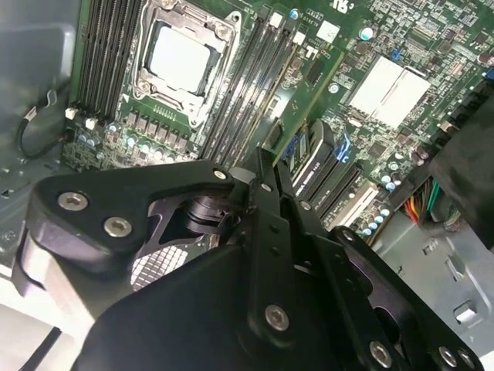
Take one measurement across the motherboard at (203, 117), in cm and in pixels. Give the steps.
True size ~ 32.9 cm
Opposite edges: (66, 117), (451, 117)
Size in the image = 451 - 66 = 385 px
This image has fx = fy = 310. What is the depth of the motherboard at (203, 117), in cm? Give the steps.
Distance = focal length * true size / size in the image = 310 * 32.9 / 385 = 26.5 cm
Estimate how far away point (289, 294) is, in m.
0.072
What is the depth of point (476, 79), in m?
0.224
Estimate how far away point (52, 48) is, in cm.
24.3
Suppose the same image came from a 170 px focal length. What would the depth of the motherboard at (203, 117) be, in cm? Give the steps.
Distance = focal length * true size / size in the image = 170 * 32.9 / 385 = 14.5 cm
